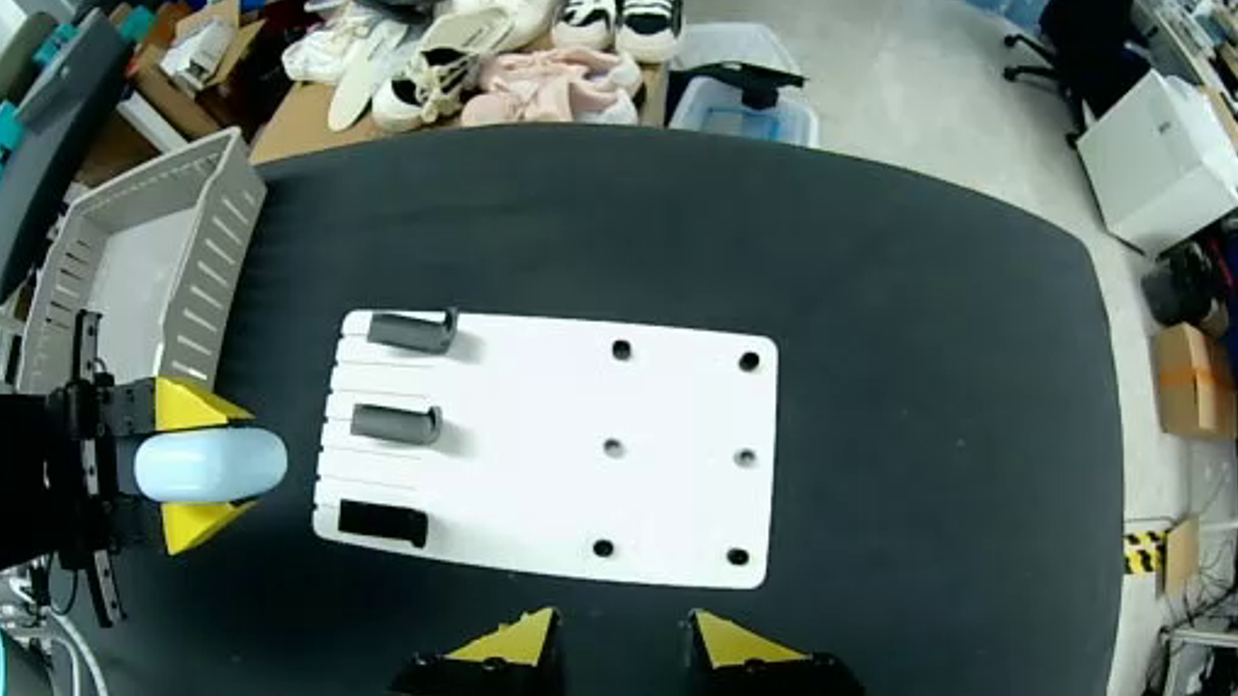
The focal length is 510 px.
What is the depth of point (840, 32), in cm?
135.4
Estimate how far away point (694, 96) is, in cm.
99.0
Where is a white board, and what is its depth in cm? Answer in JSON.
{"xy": [570, 448], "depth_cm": 30.9}
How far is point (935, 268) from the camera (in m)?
0.342
